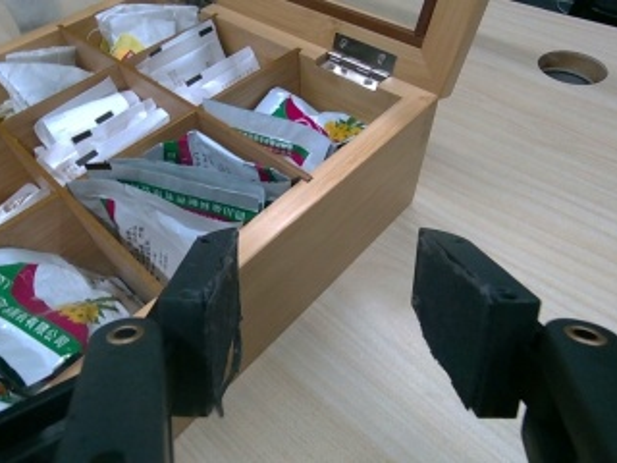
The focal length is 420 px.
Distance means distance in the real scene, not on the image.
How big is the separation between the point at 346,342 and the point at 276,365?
3.5cm

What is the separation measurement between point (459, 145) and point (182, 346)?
0.261m

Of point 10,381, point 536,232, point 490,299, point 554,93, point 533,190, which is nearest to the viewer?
point 490,299

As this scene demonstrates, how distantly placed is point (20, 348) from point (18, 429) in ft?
0.240

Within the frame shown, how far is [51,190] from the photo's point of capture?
6.72 inches

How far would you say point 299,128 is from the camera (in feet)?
0.603

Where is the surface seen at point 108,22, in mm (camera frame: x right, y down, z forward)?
(-125, -131, 255)

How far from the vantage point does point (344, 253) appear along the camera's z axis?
21.2cm

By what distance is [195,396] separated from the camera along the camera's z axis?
0.240 ft

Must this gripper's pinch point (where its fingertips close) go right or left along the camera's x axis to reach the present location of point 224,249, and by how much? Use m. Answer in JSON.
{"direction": "left", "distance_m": 0.021}

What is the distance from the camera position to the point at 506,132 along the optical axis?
0.294 meters

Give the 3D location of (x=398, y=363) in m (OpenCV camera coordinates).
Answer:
(0.041, 0.061, 0.195)

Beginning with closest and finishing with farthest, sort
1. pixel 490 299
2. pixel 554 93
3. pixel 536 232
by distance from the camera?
pixel 490 299
pixel 536 232
pixel 554 93

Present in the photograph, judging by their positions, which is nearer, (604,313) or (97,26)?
(604,313)

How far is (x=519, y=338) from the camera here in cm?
7.2

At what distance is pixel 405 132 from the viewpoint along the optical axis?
0.622ft

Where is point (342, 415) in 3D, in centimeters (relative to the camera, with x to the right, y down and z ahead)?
(1.5, 8.0, 18.1)

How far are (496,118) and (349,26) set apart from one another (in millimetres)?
145

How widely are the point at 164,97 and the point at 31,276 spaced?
0.343 feet

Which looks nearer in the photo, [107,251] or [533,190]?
[107,251]

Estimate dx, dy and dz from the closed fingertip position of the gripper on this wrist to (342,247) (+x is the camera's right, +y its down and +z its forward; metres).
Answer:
(0.012, 0.002, 0.094)

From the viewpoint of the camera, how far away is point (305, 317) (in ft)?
0.691

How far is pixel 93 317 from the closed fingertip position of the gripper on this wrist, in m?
0.082

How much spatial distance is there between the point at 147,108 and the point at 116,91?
29 mm

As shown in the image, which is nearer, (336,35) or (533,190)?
(336,35)

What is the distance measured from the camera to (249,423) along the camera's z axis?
0.180 meters

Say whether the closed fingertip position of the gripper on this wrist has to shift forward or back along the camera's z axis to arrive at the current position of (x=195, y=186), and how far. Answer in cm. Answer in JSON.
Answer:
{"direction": "forward", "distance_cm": 4.5}
